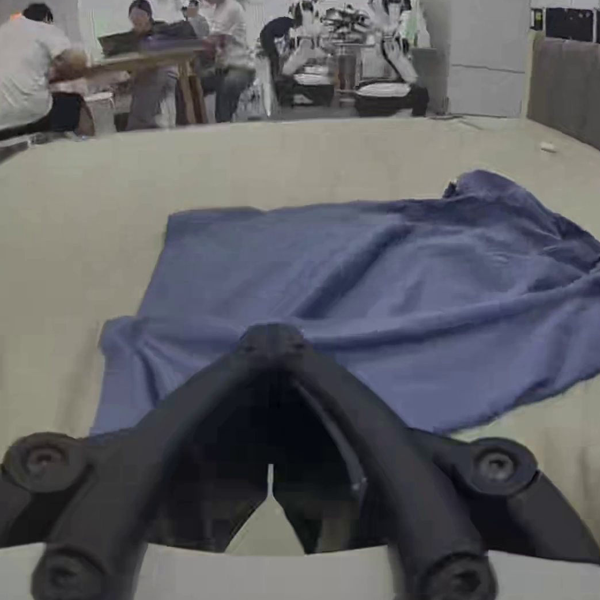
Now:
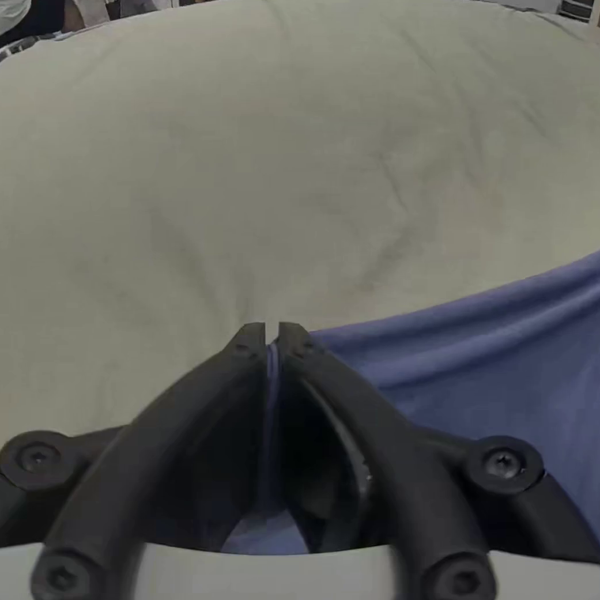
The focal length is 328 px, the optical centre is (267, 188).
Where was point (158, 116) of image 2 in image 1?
[145, 198]
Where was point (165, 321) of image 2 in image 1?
[131, 281]
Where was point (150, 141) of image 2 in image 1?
[138, 210]
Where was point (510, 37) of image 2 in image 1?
[415, 143]
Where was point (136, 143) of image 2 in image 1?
[130, 210]
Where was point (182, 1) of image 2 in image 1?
[178, 119]
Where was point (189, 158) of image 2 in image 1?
[159, 219]
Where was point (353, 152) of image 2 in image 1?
[249, 218]
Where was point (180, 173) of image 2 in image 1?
[152, 225]
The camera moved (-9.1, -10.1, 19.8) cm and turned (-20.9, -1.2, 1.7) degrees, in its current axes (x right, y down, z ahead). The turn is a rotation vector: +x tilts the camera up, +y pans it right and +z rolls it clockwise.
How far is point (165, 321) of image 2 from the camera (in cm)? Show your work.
In image 1: (131, 281)
Lens distortion: too large to triangulate
Estimated depth ≈ 18.1 cm
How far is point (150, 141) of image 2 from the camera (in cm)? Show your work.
In image 1: (138, 210)
Lens distortion: too large to triangulate
Estimated depth ≈ 31.3 cm
